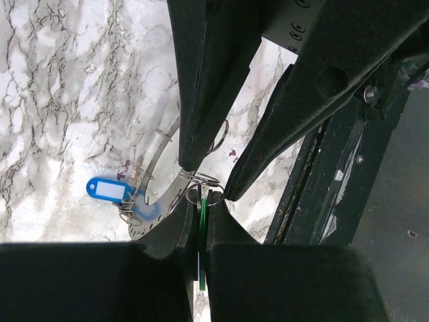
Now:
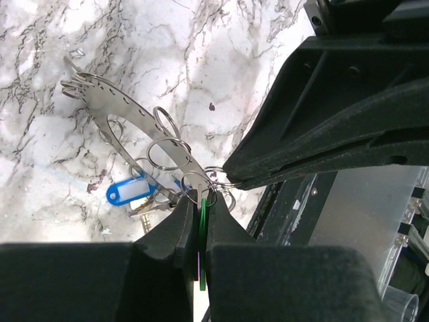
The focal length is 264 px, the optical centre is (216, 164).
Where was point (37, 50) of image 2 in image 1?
[60, 74]
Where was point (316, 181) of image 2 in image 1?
[360, 147]
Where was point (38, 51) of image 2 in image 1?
[61, 74]
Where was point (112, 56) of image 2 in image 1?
[118, 64]
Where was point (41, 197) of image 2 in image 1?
[83, 187]
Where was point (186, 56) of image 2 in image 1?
hidden
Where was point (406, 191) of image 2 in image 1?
out of view
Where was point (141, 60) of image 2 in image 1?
[143, 61]
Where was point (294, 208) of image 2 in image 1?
[336, 179]
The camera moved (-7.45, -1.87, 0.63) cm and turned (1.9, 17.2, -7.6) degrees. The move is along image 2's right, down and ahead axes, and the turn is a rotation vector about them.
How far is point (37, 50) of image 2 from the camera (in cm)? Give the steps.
Match in image 1: (60, 74)
Lens distortion: small
Corrected for the turn = (60, 74) rotated by (-1.9, -17.2, 7.6) degrees = (-53, 30)
Shift in x = -53 - 37 = -90 px
Pixels from centre = -53 - 216 = -269 px
Depth = (focal length * move right - pixels from centre * move ahead) / shift = (264 * (-7.45) - (-269) * 0.63) / (-90) = (-1966.8 - (-169.47)) / (-90) = -1797.33 / (-90) = 20.0 cm
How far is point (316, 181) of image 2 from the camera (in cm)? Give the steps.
Match in image 1: (360, 147)
Lens distortion: small
Corrected for the turn = (360, 147) rotated by (-1.9, -17.2, 7.6) degrees = (270, 169)
Shift in x = 270 - 316 = -46 px
Pixels from centre = 270 - 216 = 54 px
Depth = (focal length * move right - pixels from centre * move ahead) / shift = (264 * (-7.45) - 54 * 0.63) / (-46) = (-1966.8 - 34.02) / (-46) = -2000.82 / (-46) = 43.5 cm
